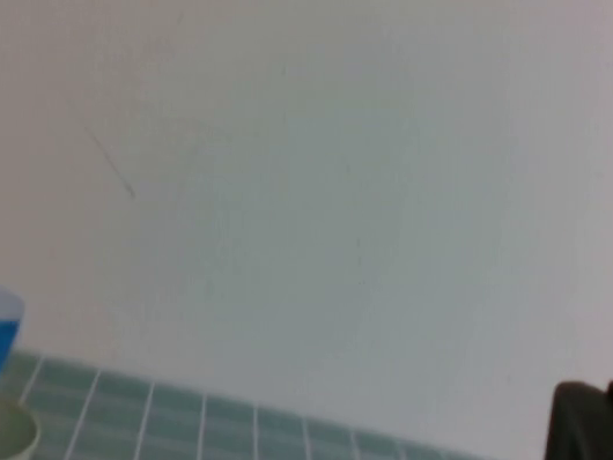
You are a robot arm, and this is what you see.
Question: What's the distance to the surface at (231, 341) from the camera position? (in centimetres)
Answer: 66.1 cm

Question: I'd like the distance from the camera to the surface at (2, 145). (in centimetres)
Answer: 58.4 cm

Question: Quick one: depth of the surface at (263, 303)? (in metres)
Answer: 0.654 m

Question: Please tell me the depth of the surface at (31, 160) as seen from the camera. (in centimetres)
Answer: 59.0 cm

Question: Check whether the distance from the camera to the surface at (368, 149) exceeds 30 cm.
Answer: Yes

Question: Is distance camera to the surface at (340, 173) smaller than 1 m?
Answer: Yes

